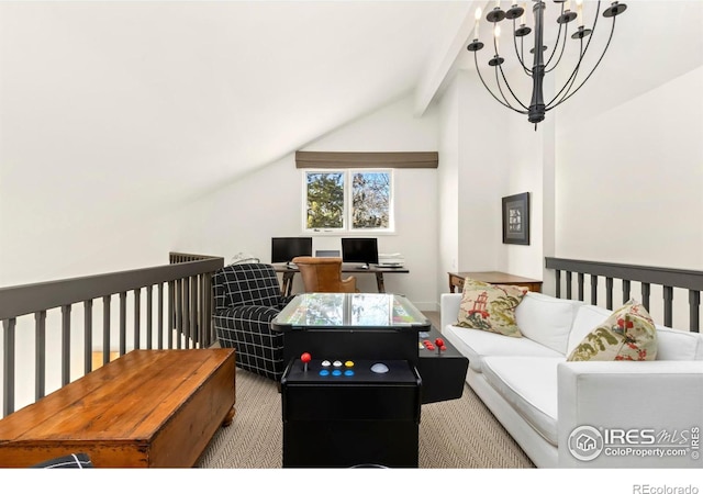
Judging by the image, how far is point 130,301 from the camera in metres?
4.30

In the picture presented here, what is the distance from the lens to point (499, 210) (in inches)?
167

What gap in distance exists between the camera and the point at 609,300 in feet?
8.95

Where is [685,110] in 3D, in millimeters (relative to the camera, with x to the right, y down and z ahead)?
(2713, -1109, 2818)

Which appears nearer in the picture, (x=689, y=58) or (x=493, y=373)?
(x=493, y=373)

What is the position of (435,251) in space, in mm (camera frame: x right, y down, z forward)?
(1255, 74, 5188)

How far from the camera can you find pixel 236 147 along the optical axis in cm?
380

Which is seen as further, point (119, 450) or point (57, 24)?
point (57, 24)

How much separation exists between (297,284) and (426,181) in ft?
8.10

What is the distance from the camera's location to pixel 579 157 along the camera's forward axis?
11.5 ft

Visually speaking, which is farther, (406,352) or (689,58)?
(689,58)

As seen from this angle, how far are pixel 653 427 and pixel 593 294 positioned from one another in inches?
76.7

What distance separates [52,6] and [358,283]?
168 inches

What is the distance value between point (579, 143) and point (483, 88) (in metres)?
1.31

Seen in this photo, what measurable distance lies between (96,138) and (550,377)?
307 cm

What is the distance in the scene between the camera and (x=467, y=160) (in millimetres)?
4195

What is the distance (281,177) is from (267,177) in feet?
0.69

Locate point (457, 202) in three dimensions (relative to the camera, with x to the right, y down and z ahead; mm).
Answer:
(1297, -544, 4250)

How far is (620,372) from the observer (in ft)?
4.09

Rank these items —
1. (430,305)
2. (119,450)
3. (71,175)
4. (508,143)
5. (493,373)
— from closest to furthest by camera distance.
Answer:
(119,450) → (493,373) → (71,175) → (508,143) → (430,305)

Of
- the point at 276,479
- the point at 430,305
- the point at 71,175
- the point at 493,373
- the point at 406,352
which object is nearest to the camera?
the point at 276,479

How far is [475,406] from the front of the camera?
7.48 feet

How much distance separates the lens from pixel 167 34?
1.91m
